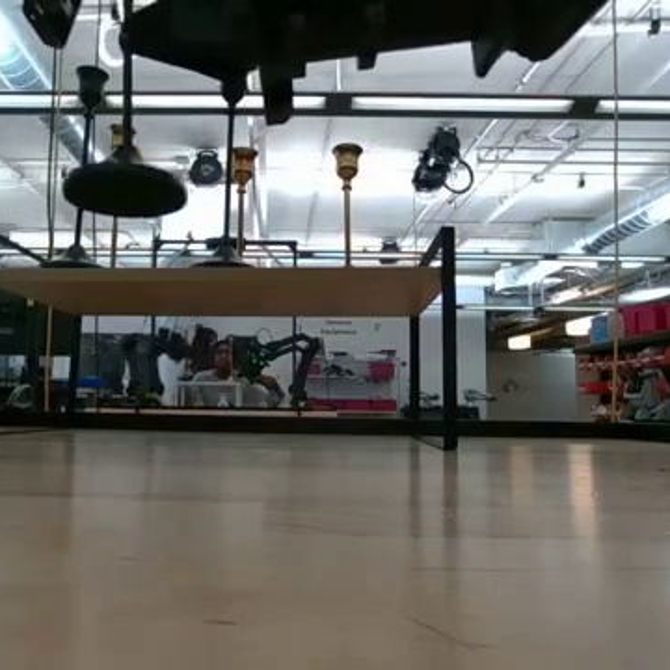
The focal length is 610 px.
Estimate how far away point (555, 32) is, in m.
0.351
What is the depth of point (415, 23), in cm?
33.1
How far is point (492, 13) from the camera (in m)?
0.324
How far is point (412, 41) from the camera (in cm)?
34.3
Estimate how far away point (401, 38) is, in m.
0.339
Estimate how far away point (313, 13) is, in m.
0.326
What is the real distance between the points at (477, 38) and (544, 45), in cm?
5.2
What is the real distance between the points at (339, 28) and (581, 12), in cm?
13.4
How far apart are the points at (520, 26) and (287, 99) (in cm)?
14.4
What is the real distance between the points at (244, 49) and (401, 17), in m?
0.092
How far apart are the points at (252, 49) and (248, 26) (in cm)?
3.9
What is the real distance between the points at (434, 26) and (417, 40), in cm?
1.1
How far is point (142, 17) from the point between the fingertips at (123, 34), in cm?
1.6
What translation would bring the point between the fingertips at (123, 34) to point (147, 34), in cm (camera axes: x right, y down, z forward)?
1.6, 0.5, -1.0
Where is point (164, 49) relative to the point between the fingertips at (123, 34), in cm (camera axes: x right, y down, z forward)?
2.5, 1.2, -0.6
